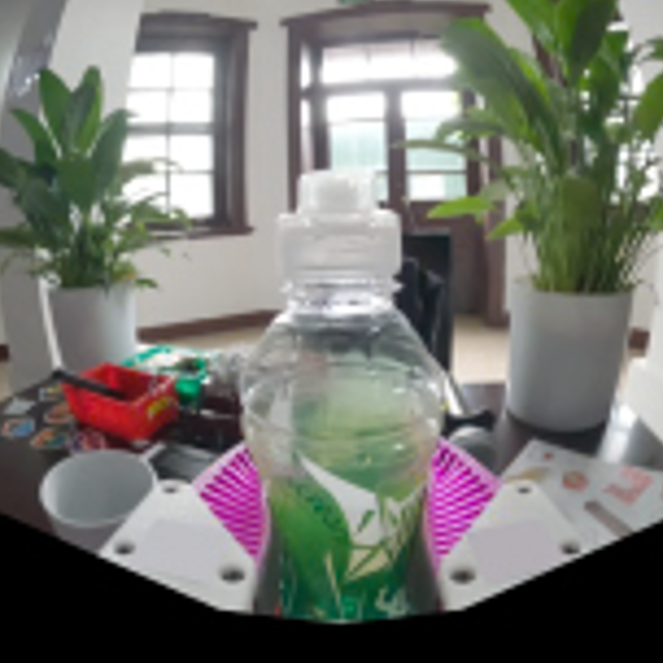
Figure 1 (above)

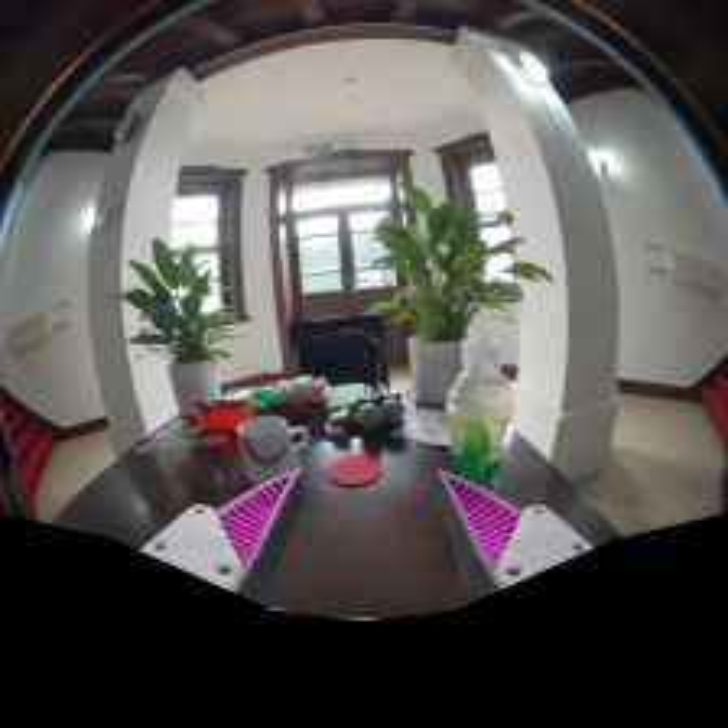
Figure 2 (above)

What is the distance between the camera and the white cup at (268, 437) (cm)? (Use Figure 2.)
About 40 centimeters
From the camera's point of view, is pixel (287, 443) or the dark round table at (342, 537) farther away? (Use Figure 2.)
Pixel (287, 443)
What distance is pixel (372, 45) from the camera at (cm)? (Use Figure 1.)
About 292 centimeters
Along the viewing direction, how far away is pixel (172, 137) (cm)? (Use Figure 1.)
About 288 centimeters
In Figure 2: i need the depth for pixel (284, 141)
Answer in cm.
About 284 centimeters
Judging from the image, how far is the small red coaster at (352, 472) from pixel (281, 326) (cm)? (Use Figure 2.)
About 339 centimeters
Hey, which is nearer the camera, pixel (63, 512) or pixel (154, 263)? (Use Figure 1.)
Pixel (63, 512)
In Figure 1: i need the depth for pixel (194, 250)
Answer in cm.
About 312 centimeters
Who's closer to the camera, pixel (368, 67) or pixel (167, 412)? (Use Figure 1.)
Pixel (167, 412)
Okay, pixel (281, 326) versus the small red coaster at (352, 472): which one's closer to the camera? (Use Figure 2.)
The small red coaster at (352, 472)
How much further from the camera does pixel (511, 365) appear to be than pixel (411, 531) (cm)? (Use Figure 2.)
About 284 centimeters
